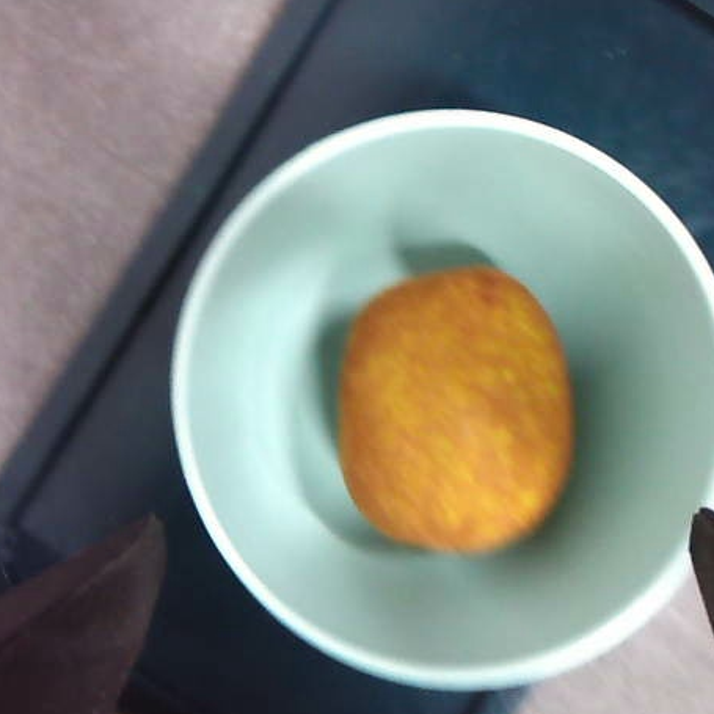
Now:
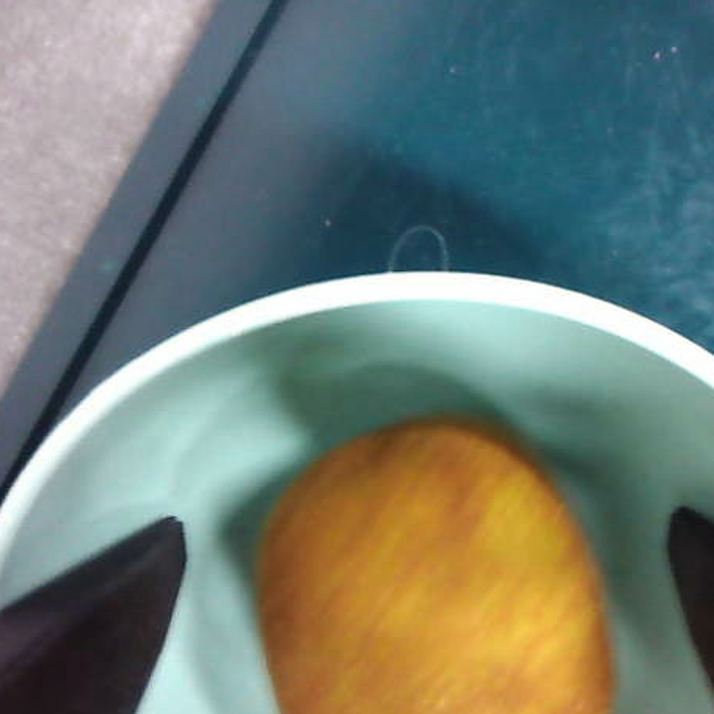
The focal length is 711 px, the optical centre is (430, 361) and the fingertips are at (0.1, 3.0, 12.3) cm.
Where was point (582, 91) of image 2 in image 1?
[555, 76]
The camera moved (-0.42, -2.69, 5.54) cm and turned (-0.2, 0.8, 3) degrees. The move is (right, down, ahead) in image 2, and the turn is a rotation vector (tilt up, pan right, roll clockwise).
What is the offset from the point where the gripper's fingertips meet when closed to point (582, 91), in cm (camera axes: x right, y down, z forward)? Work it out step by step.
Same point in image 1: (555, 76)
Lens distortion: small
With the camera's turn undone = (555, 76) rotated by (0.2, -0.8, -3) degrees = (530, 68)
Parallax in x = 530 - 582 = -52 px
Pixels from centre = 530 - 430 = 100 px
Depth = (focal length * move right - pixels from centre * move ahead) / parallax = (711 * (-0.42) - 100 * 5.54) / (-52) = (-298.62 - 554) / (-52) = -852.62 / (-52) = 16.4 cm
Right of the camera = (x - centre x) * depth / focal length = (582 - 430) * 16.4 / 711 = 3.5 cm
Down from the camera = (y - centre y) * depth / focal length = (91 - 361) * 16.4 / 711 = -6.2 cm
Offset = (right, down, depth) - fingertips = (3.5, -6.2, 16.4) - (0.1, 3.0, 12.3) = (3.4, -9.2, 4.1) cm
Between the fingers? no
